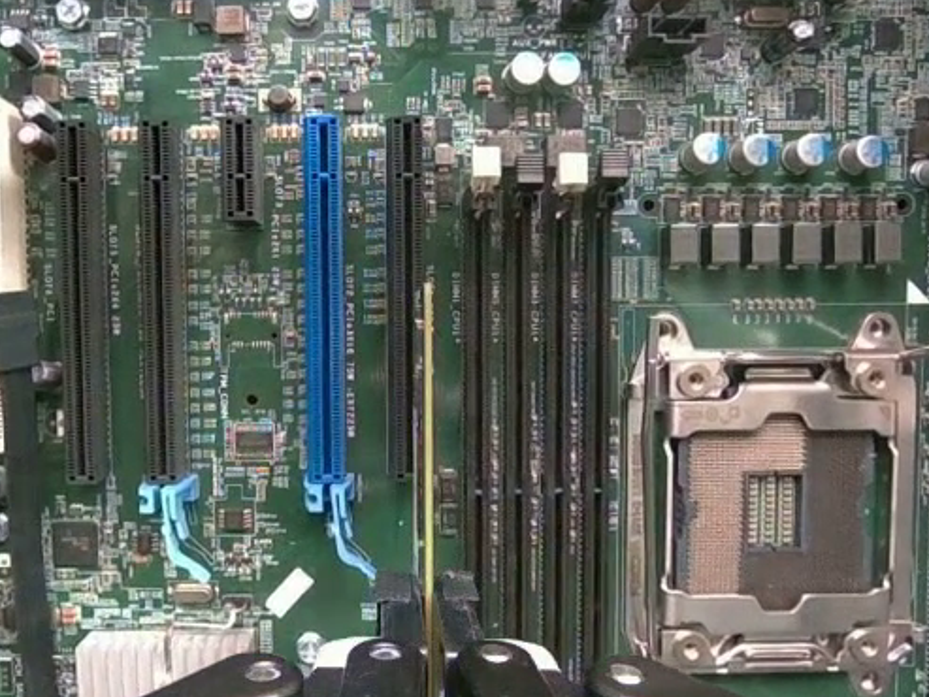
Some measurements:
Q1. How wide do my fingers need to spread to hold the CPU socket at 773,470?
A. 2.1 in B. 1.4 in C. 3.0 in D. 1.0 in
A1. C

